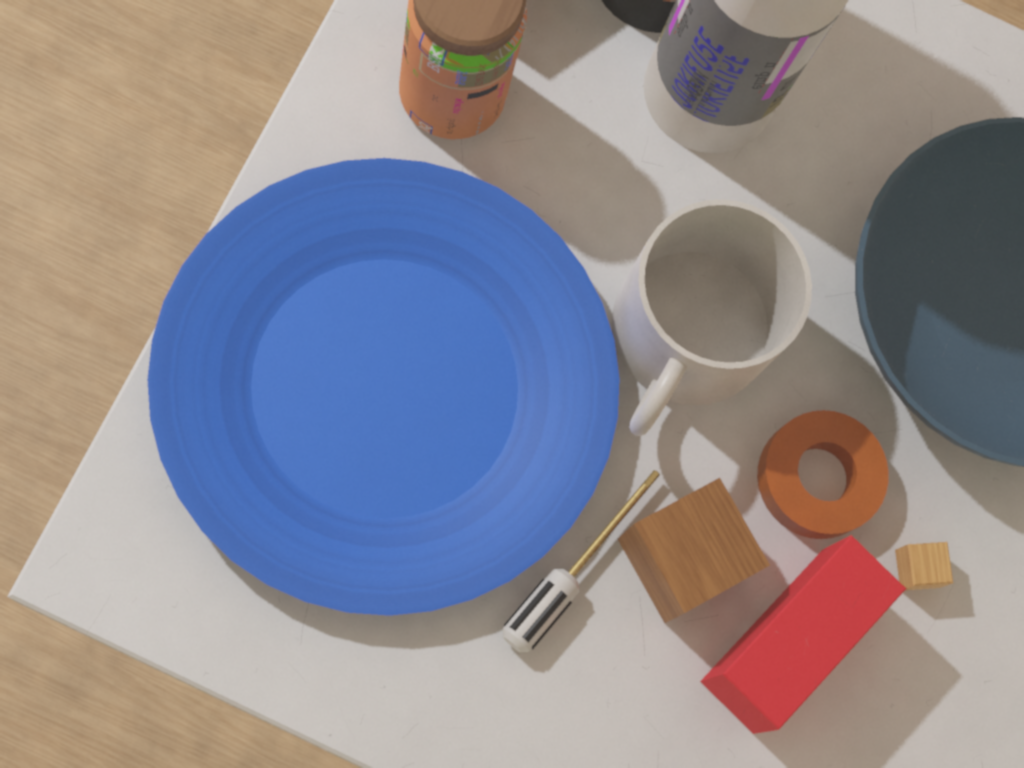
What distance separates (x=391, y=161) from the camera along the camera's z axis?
0.91 metres

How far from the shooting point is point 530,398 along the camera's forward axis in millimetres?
906

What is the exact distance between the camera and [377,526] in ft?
2.89

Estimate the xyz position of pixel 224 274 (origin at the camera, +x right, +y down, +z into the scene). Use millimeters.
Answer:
(-151, -58, 895)

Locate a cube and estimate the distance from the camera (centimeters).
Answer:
(924, 565), 89.2 centimeters

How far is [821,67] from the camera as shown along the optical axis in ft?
3.21

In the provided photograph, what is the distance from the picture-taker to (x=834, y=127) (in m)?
0.97

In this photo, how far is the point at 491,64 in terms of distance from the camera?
84.8 centimetres

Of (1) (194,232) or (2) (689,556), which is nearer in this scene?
(2) (689,556)

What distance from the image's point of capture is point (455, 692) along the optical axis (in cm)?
87.1

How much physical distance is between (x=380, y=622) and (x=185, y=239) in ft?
3.40

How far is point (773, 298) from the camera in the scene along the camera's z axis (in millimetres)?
916

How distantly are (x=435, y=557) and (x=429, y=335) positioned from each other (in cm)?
12.1

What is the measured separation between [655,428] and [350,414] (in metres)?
0.16

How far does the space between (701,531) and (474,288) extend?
0.18 meters

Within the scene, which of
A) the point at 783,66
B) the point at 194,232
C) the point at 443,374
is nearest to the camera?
the point at 783,66

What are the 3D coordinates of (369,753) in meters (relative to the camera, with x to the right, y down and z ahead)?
(-0.072, 0.187, 0.860)

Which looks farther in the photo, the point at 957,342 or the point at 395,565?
the point at 957,342

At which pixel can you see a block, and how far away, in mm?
[803, 636], 844 mm
